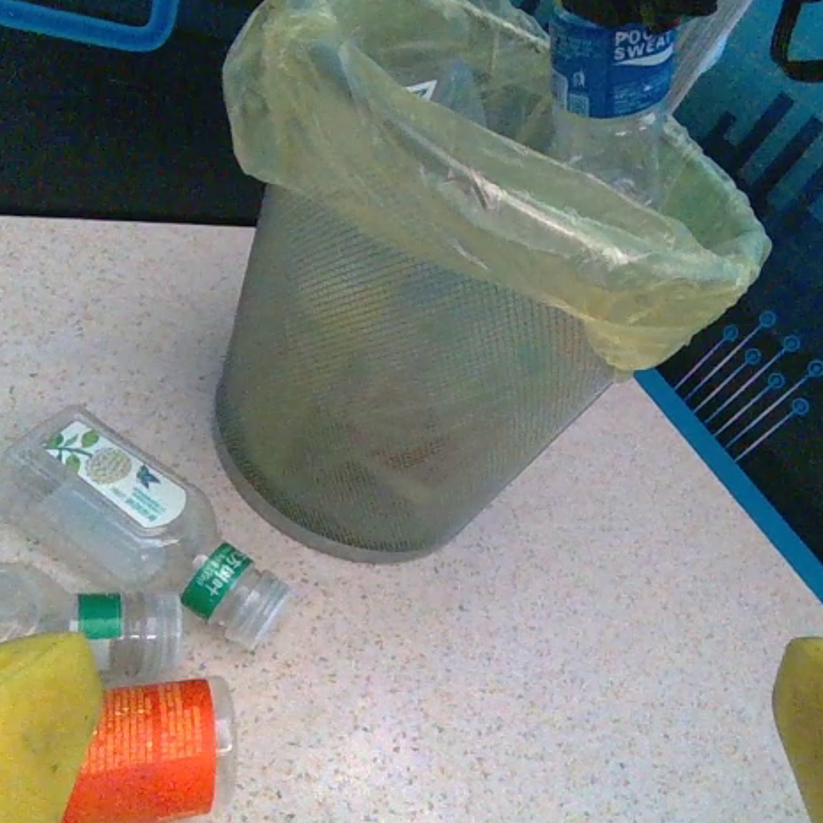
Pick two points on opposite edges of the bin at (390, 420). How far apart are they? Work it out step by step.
Actual span: about 25.2 cm
Edges: (237, 39), (562, 429)
Apparent span = sqrt((562 - 237)^2 + (429 - 39)^2) = 508 px
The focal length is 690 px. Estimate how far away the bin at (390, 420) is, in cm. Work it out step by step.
Depth = focal length * actual span / apparent span = 690 * 25.2 / 508 = 34.2 cm
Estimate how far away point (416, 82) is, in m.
0.440
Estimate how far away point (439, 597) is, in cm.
47.2
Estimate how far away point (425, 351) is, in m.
0.322
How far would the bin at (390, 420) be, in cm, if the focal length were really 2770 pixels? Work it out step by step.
Depth = focal length * actual span / apparent span = 2770 * 25.2 / 508 = 137.4 cm
